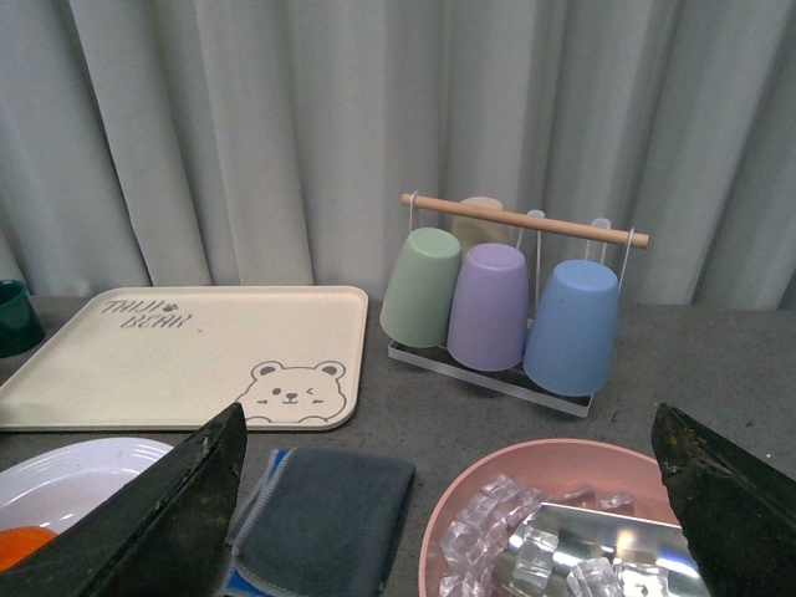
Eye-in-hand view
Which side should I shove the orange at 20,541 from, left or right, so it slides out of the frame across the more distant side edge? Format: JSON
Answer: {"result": "left"}
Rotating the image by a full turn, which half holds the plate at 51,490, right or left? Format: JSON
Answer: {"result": "left"}
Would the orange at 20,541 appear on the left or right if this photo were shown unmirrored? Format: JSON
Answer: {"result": "left"}
